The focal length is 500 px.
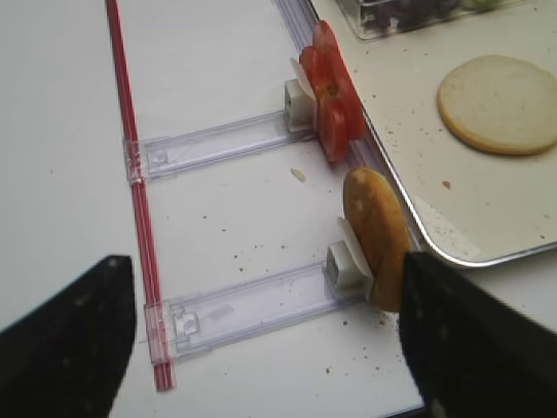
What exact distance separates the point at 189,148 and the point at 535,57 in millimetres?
305

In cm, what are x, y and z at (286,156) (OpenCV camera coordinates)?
(0.6, -4.1, 39.6)

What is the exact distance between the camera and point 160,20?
1.586ft

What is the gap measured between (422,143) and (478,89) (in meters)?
0.07

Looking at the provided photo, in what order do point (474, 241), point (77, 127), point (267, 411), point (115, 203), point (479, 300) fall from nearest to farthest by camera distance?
point (479, 300), point (267, 411), point (474, 241), point (115, 203), point (77, 127)

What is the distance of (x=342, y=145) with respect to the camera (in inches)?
13.96

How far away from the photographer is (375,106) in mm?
415

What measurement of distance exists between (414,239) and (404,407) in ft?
0.32

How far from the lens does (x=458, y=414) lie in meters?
0.09

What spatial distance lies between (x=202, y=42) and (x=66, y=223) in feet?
0.69

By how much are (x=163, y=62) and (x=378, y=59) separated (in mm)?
195

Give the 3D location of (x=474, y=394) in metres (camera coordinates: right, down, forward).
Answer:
(0.032, 0.030, 0.087)

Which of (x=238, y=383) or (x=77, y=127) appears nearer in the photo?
(x=238, y=383)

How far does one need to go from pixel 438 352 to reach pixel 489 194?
0.30 meters

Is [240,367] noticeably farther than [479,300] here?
Yes

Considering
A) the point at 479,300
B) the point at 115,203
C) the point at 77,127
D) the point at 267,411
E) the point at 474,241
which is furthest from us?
the point at 77,127

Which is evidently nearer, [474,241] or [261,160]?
[474,241]

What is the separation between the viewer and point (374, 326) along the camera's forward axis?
33.0 cm

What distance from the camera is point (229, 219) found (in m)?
0.37

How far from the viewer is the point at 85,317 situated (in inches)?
3.64

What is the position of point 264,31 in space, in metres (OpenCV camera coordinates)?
(-0.013, -0.169, 0.468)

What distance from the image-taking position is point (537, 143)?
377 mm

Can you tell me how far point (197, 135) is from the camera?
16.18 inches
